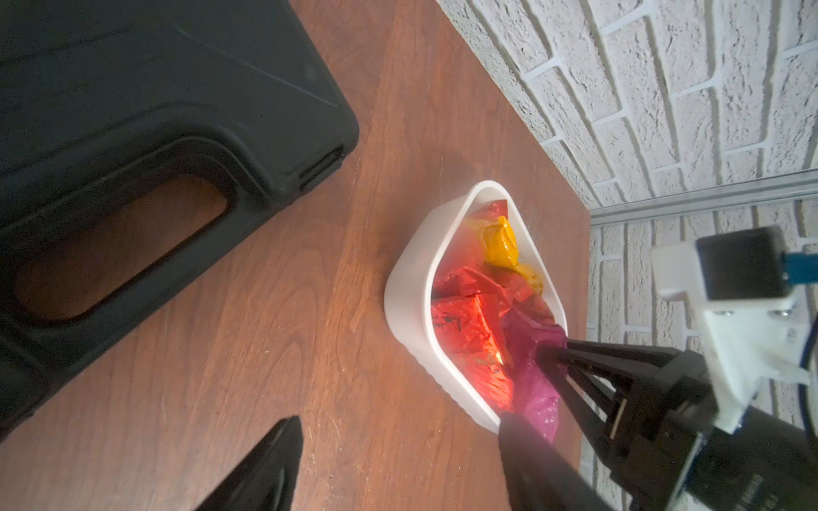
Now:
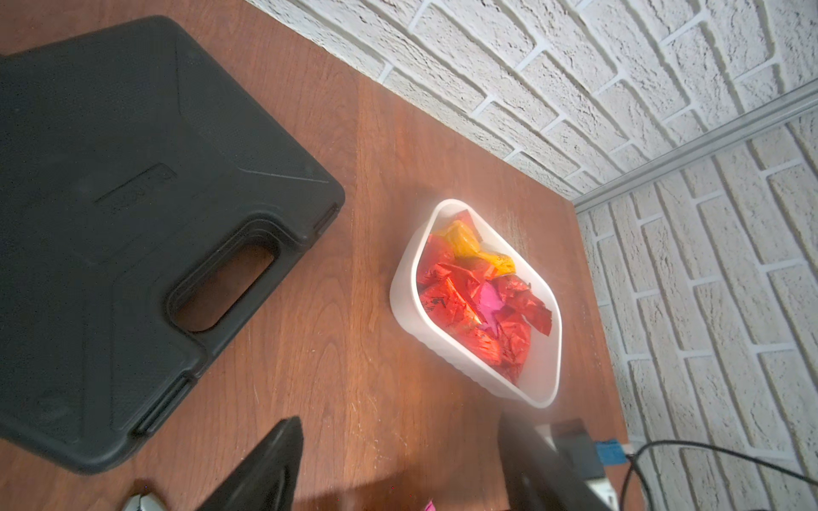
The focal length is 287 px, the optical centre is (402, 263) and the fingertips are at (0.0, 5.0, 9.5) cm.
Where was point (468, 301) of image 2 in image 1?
[493, 331]
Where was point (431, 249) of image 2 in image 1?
[458, 245]
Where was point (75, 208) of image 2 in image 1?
out of view
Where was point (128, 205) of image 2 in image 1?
out of view
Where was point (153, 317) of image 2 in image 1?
out of view
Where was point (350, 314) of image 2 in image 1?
[329, 305]
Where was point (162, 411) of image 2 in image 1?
out of view
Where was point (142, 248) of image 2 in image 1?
out of view
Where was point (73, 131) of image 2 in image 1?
out of view
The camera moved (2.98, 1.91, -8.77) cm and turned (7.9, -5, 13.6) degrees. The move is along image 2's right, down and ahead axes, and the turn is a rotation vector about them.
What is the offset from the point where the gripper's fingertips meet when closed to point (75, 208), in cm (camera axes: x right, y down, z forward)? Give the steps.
In image 1: out of view, so can't triangulate
Depth ≈ 15.8 cm
Right of the camera ≈ -18.1 cm
Down from the camera ≈ -2.9 cm
From the fingertips = (right, down, depth) - fingertips = (-18.1, -2.9, 15.8) - (0.0, 5.0, 9.5) = (-18.1, -7.9, 6.3) cm
Between the fingers? no
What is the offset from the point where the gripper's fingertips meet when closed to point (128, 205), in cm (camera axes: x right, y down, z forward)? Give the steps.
In image 1: out of view, so can't triangulate
Depth ≈ 17.1 cm
Right of the camera ≈ -16.4 cm
Down from the camera ≈ -3.3 cm
From the fingertips = (right, down, depth) - fingertips = (-16.4, -3.3, 17.1) - (0.0, 5.0, 9.5) = (-16.4, -8.3, 7.6) cm
Between the fingers? no
